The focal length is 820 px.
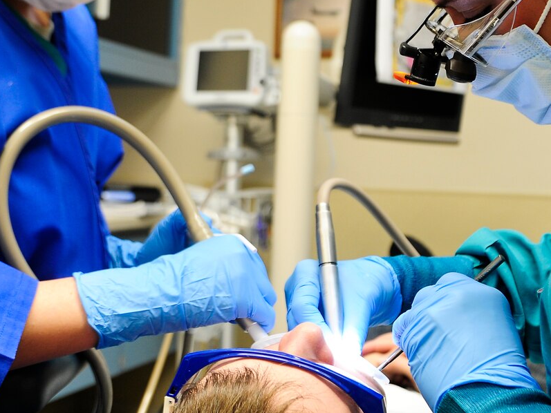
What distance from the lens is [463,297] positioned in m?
1.05

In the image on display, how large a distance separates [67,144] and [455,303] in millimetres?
611

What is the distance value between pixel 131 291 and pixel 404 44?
0.49m

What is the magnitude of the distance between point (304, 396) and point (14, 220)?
0.46m

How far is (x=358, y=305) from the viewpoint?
49.3 inches

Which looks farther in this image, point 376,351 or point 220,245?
point 376,351

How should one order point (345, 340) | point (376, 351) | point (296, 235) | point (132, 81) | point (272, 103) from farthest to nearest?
point (132, 81)
point (272, 103)
point (296, 235)
point (376, 351)
point (345, 340)

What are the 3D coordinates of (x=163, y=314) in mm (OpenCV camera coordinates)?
(-145, 138, 1089)

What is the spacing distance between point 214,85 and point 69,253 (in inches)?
64.0

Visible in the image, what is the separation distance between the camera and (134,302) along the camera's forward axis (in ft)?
3.44

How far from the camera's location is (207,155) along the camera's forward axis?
326 cm

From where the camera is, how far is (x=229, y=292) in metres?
1.15

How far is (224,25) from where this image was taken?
11.3ft

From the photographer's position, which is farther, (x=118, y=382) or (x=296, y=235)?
(x=118, y=382)

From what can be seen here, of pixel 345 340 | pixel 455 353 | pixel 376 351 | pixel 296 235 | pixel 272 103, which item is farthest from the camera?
pixel 272 103

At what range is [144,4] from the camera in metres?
3.35

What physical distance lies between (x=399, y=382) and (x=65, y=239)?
719 mm

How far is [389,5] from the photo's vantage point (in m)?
2.37

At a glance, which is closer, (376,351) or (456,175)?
(376,351)

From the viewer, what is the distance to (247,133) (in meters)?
3.31

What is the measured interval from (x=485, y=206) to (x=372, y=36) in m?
0.97

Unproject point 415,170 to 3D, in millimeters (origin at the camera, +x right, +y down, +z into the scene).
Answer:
(542, -142, 3175)

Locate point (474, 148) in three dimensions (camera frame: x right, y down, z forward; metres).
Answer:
(0.76, -0.23, 3.10)
